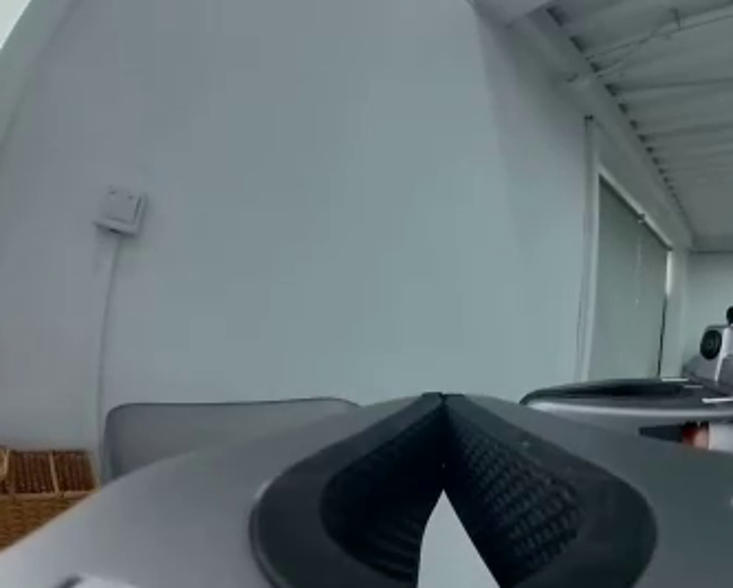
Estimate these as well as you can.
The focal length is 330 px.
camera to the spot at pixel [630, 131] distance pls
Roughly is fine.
About 66 in
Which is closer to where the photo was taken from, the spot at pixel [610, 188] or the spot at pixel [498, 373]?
The spot at pixel [498, 373]
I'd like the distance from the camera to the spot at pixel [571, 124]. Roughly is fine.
About 56 in
